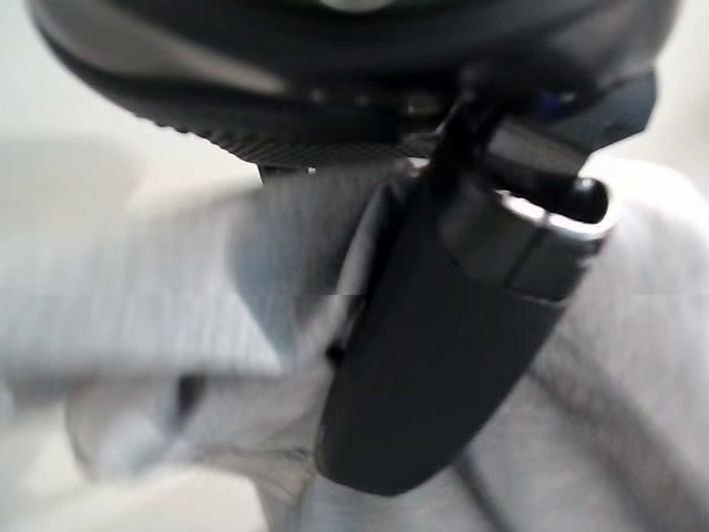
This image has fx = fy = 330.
Compute the depth of the point at x=500, y=235 in camera coordinates.
A) 0.029 m B) 0.061 m
Answer: B) 0.061 m
Say which is nearer to the lens: the point at x=633, y=357 or the point at x=568, y=248.
A) the point at x=568, y=248 B) the point at x=633, y=357
Answer: A) the point at x=568, y=248
How far are the point at x=633, y=357 and the point at x=603, y=200 from each other?
A) 0.091 m B) 0.055 m
Answer: B) 0.055 m
Please estimate how far the point at x=568, y=248 lies from the point at x=38, y=369.
A) 0.114 m B) 0.174 m
Answer: A) 0.114 m
Give me the depth of the point at x=337, y=125.
A) 0.061 m B) 0.021 m C) 0.036 m D) 0.012 m
Answer: A) 0.061 m
what is distance of the point at x=38, y=369 to the camera
A) 0.046 m B) 0.121 m C) 0.198 m D) 0.074 m
Answer: D) 0.074 m
